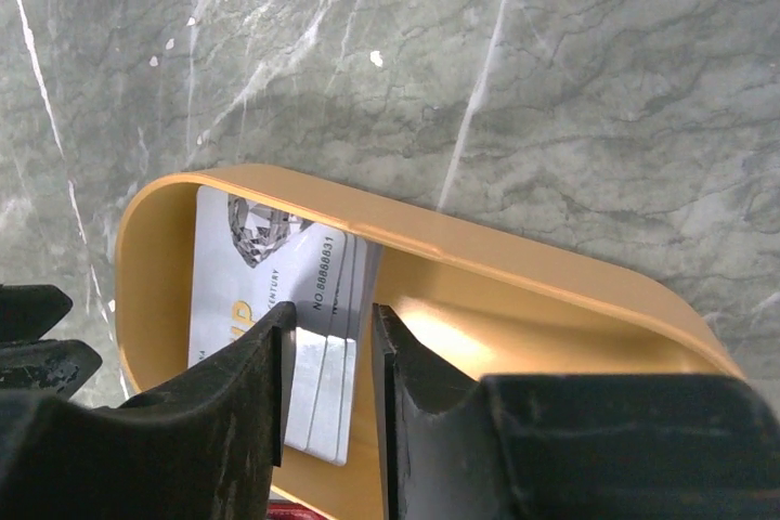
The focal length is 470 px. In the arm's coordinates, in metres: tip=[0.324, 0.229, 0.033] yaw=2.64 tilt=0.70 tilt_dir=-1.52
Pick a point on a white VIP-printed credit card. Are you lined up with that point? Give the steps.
White VIP-printed credit card: pixel (272, 259)
Spot straight below the gripper: (334, 316)
Offset right in the image ≈ -0.019 m
Offset up in the image ≈ 0.018 m
Image right, in the arm's axes = (cos(yaw), sin(yaw)) = (cos(2.64), sin(2.64)) = (-0.877, 0.481)
Image up, in the arm's axes = (-sin(yaw), cos(yaw)) = (-0.481, -0.877)
Move = offset right * image right + offset up * image up = -0.019 * (-0.877, 0.481) + 0.018 * (-0.481, -0.877) = (0.008, -0.025) m
Goal = tip + move = (0.324, 0.229) + (0.008, -0.025) = (0.332, 0.204) m
Length of the move = sqrt(0.008^2 + (-0.025)^2) = 0.026 m
Lined up (within 0.02 m)? 0.026 >= 0.02, so no
